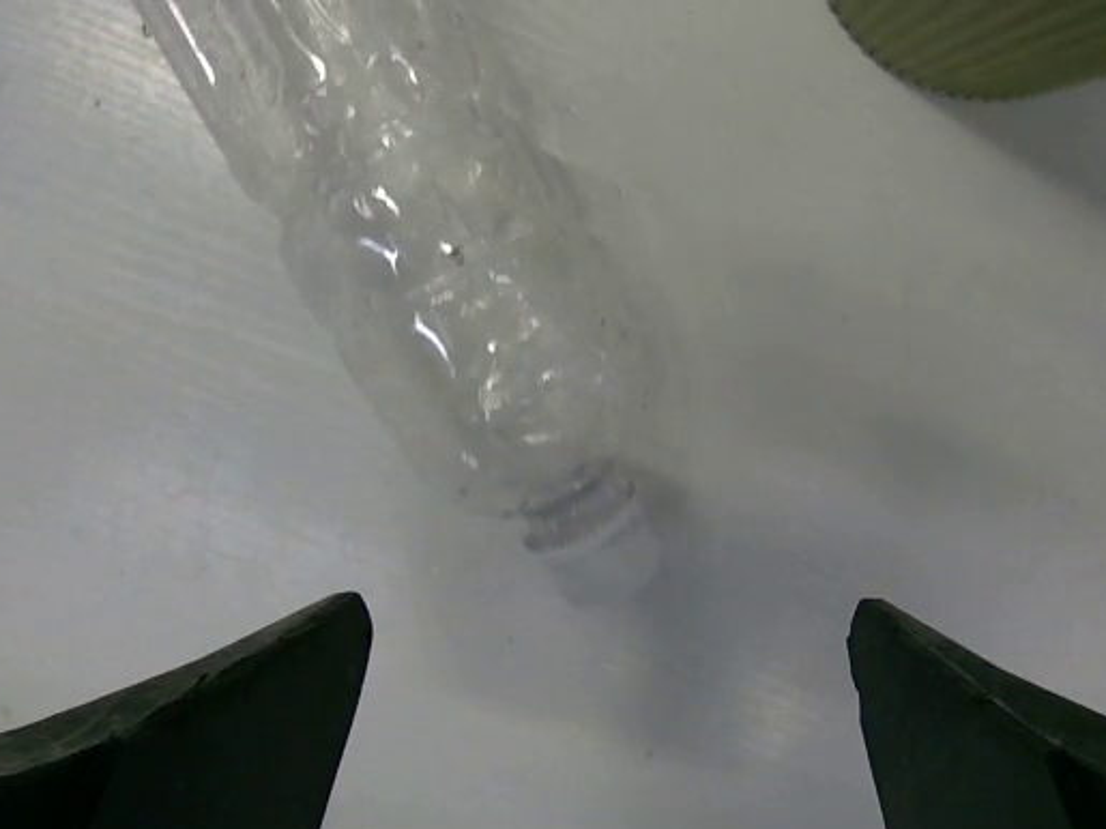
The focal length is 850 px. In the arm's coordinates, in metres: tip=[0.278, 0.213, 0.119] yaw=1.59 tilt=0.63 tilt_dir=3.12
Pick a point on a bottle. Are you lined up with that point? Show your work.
Bottle: pixel (439, 248)
Going straight down, the gripper lands at: (610, 489)
Gap right in the image ≈ -0.045 m
Gap up in the image ≈ 0.068 m
Image right, in the arm's axes = (cos(yaw), sin(yaw)) = (cos(1.59), sin(1.59)) = (-0.019, 1.000)
Image up, in the arm's axes = (-sin(yaw), cos(yaw)) = (-1.000, -0.019)
Move = gap right × image right + gap up × image up = -0.045 × (-0.019, 1.000) + 0.068 × (-1.000, -0.019) = (-0.067, -0.046) m
New position = tip + move = (0.278, 0.213) + (-0.067, -0.046) = (0.211, 0.167) m
Length of the move = √((-0.067)² + (-0.046)²) = 0.081 m
Lined up (within 0.02 m)? 0.081 ≥ 0.02, so no
